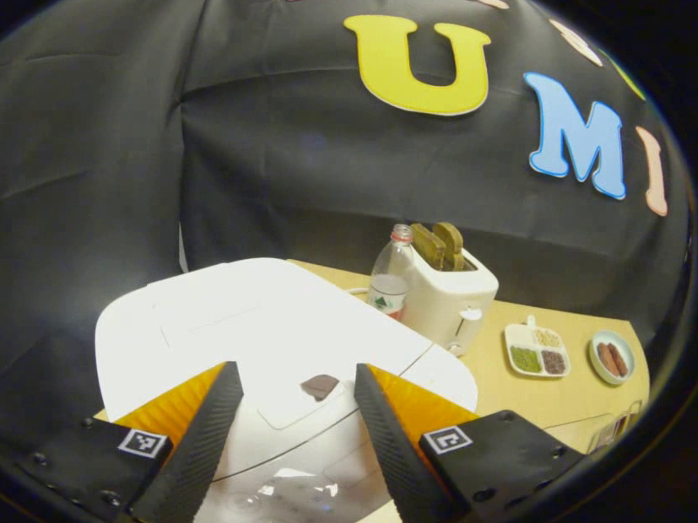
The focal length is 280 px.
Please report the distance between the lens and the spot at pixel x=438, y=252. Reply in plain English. The distance from the camera to the spot at pixel x=438, y=252 is 46.1cm.
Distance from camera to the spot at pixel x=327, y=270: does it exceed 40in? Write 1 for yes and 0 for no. 0
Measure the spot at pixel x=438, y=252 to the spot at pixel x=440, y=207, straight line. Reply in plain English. A straight line from the spot at pixel x=438, y=252 to the spot at pixel x=440, y=207 would be 21.1cm long.
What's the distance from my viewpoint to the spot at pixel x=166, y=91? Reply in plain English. The estimated depth of the spot at pixel x=166, y=91 from the camera is 50.3cm.
